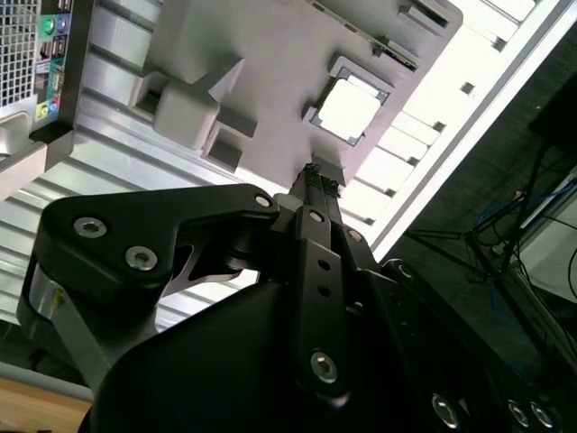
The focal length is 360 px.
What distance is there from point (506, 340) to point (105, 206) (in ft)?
6.633

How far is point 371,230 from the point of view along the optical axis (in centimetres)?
39.8

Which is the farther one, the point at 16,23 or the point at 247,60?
the point at 247,60

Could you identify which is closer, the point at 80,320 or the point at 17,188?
the point at 80,320

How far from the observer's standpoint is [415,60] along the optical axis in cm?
27.7

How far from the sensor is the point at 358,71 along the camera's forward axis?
0.294 metres

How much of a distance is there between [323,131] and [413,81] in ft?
0.289

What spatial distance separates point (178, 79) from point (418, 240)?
1.094 m

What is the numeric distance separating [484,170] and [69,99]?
4.216 ft

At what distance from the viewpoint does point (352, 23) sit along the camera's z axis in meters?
0.286

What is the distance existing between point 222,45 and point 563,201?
1.273 metres

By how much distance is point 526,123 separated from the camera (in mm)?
1150

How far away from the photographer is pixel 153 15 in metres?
0.295

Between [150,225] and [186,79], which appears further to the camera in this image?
[186,79]

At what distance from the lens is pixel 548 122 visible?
1142mm

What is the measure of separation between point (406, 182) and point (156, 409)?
1.150 ft

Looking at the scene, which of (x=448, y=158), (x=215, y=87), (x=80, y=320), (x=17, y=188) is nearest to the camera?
(x=80, y=320)

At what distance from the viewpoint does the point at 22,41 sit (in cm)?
24.3

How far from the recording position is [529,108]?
112.5 cm

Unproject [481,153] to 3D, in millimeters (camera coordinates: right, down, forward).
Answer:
(666, -208, 1213)

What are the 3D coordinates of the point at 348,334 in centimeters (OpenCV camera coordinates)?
(1.3, 2.5, 7.4)

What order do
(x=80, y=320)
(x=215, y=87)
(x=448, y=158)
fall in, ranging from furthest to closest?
(x=448, y=158) → (x=215, y=87) → (x=80, y=320)

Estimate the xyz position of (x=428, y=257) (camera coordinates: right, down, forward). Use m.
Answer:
(0.567, 0.171, 1.428)
